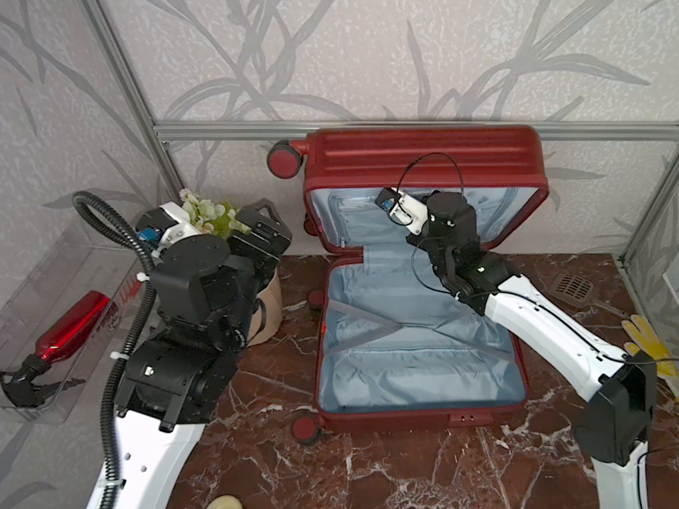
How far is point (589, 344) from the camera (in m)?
0.53
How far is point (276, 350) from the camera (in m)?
1.04
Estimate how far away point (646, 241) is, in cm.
118.4
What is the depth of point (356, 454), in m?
0.88
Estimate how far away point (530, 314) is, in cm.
56.7
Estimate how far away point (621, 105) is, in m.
0.94
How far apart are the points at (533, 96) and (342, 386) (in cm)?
74.7
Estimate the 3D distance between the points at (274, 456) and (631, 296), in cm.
97.3
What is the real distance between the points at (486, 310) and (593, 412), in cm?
18.7
